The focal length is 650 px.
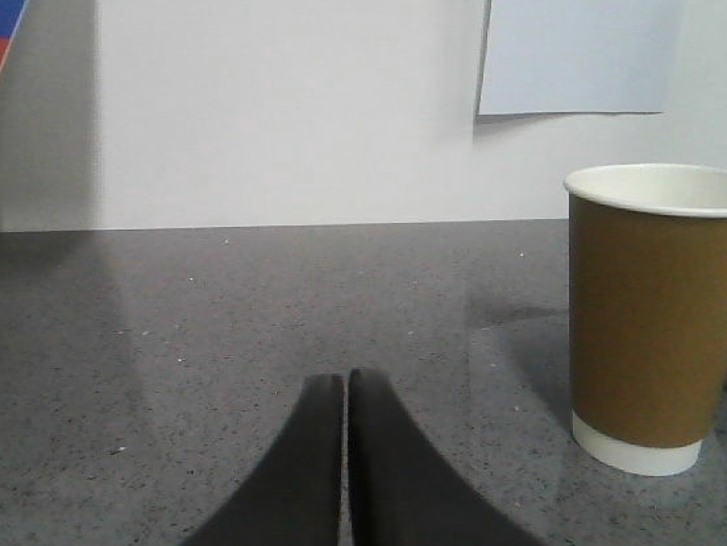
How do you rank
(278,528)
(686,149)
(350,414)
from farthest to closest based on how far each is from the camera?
1. (686,149)
2. (350,414)
3. (278,528)

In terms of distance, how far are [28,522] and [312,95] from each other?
18.93 inches

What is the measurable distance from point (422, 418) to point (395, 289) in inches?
7.44

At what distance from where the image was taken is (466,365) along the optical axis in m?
0.410

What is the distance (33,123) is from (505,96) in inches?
18.76

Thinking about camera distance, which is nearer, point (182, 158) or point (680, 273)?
point (680, 273)

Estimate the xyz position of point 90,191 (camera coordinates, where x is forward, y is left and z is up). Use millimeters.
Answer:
(668, 285, 85)

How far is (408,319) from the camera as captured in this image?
0.475m

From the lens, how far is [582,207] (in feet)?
0.958

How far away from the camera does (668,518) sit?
0.935 ft

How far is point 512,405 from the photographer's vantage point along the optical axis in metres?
0.369

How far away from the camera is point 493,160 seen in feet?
2.255

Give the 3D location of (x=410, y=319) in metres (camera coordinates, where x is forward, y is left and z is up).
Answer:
(0.475, -0.034, -0.034)

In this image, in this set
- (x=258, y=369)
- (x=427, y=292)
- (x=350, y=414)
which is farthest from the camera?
(x=427, y=292)

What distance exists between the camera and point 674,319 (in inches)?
10.99

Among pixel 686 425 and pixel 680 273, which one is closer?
pixel 680 273

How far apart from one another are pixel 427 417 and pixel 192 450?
4.89 inches

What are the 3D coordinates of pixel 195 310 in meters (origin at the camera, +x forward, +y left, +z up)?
(0.491, 0.128, -0.029)

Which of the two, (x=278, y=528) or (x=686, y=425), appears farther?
(x=686, y=425)

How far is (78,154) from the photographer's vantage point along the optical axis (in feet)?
2.148

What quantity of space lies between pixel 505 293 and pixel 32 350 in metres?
0.348

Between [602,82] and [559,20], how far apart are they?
0.079 m

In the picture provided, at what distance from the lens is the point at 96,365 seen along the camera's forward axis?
1.341 ft
